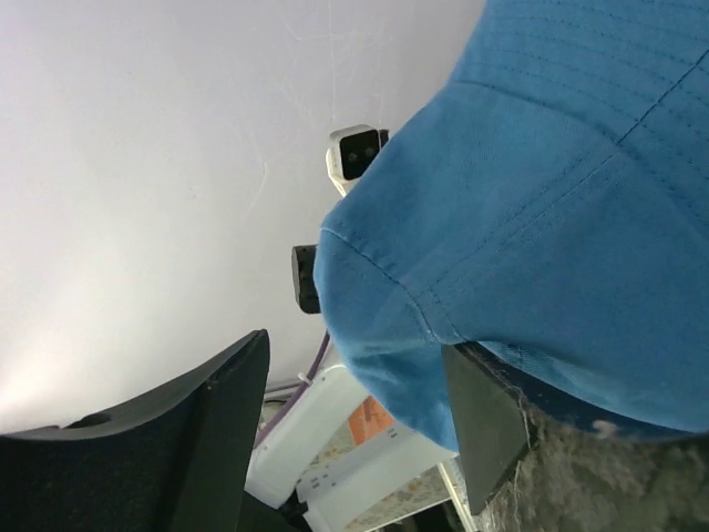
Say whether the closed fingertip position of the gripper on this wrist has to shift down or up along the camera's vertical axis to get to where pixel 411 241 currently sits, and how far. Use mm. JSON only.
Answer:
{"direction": "up", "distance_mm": 29}

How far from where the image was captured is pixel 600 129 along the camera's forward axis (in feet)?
0.423

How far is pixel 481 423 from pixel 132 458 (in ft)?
0.210

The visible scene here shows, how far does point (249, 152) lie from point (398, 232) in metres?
0.476

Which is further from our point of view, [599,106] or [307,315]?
[307,315]

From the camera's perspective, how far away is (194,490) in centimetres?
7.1

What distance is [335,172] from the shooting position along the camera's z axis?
0.405m

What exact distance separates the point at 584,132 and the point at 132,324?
725mm

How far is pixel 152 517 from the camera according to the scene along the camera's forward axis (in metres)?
0.062

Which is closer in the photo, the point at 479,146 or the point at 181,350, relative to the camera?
the point at 479,146

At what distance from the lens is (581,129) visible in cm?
13.1

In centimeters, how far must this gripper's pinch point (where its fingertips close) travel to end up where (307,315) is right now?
64.5

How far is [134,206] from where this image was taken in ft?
1.901

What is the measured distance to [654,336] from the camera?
124 millimetres

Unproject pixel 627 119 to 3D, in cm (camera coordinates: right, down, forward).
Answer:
(7.9, -4.5, 12.6)

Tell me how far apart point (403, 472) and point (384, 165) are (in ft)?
1.396

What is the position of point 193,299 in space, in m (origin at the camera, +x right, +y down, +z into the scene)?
(-0.267, 0.046, 0.699)

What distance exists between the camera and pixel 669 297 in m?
0.124

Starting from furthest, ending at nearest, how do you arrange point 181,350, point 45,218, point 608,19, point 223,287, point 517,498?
point 181,350 → point 223,287 → point 45,218 → point 608,19 → point 517,498

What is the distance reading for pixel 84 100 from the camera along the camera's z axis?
0.488 m

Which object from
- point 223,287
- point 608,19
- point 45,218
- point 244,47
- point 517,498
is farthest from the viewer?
point 223,287

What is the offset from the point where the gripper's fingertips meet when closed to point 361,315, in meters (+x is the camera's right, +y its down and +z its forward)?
(0.002, -0.003, 0.003)

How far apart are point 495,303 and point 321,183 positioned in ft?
1.724

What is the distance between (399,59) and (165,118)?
0.301 meters

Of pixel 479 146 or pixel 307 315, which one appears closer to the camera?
pixel 479 146

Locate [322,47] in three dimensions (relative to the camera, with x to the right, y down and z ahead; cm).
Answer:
(-4.3, -27.1, 52.2)

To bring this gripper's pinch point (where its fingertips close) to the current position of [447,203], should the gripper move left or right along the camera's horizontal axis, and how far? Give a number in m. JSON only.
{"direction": "right", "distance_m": 0.031}
